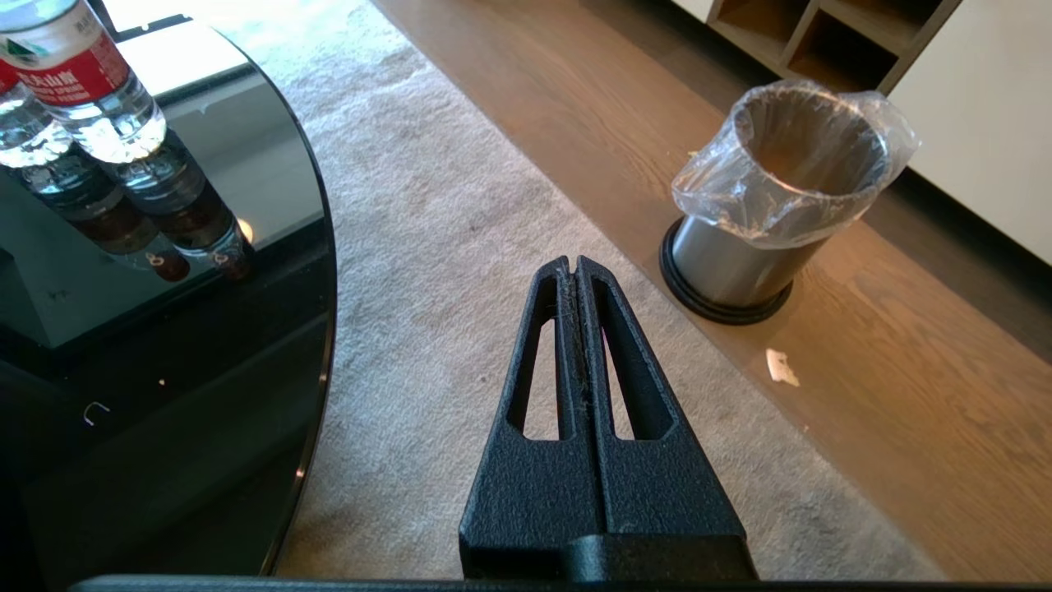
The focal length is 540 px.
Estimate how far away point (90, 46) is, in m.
0.354
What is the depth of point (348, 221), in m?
0.947
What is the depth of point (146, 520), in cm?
30.2
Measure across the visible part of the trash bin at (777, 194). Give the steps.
Actual span ≈ 18.1 cm
Edge pixels: (715, 138), (827, 238)
Span in the image = sqrt((827 - 715)^2 + (238 - 138)^2) = 150 px
